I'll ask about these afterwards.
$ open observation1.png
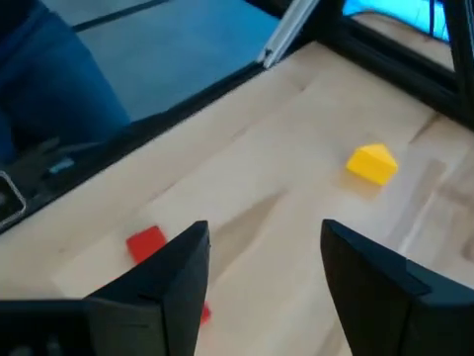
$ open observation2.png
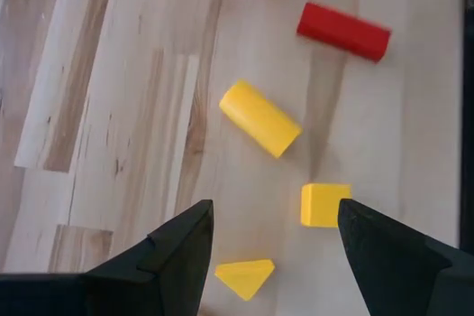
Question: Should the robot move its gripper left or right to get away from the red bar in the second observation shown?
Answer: left

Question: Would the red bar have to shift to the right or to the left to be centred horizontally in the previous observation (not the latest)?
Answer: right

